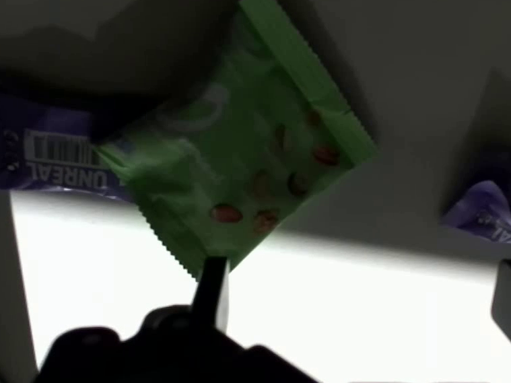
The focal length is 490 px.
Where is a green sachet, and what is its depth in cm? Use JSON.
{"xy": [221, 162], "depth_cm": 19.7}
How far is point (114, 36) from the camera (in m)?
0.19
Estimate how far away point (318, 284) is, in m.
0.26
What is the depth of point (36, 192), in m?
0.22
